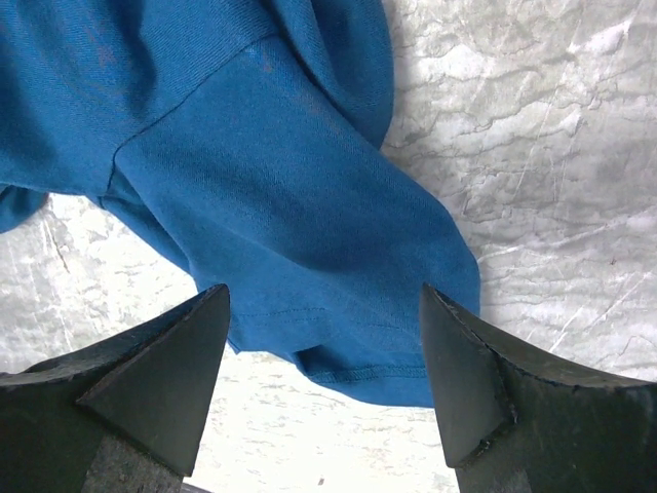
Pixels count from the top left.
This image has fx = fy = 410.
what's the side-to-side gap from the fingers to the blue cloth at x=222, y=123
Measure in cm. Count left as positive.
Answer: 3.6
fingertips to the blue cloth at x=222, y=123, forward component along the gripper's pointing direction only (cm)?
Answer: 4.3
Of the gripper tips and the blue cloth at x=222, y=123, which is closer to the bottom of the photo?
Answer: the gripper tips
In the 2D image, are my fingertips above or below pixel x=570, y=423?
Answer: above
